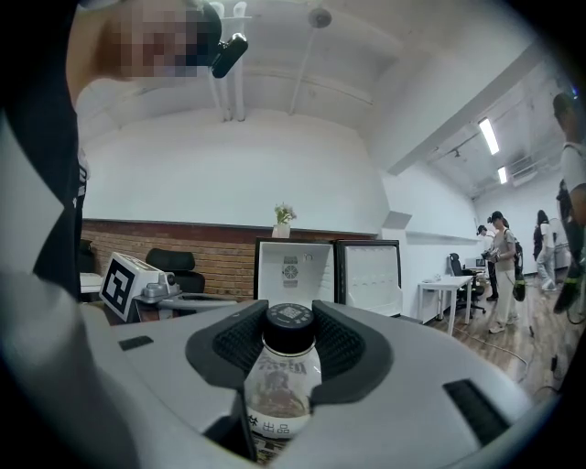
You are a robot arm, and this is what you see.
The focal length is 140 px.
Work out how far the point at [207, 150] is from the camera's viewpoint.
=> Approx. 121.7 centimetres.
Depth estimate for the point at [345, 333], please.
=> Approx. 6.4 centimetres.
I'd like the distance from the camera to the small plant at [284, 215].
=> Approx. 92.0 centimetres.
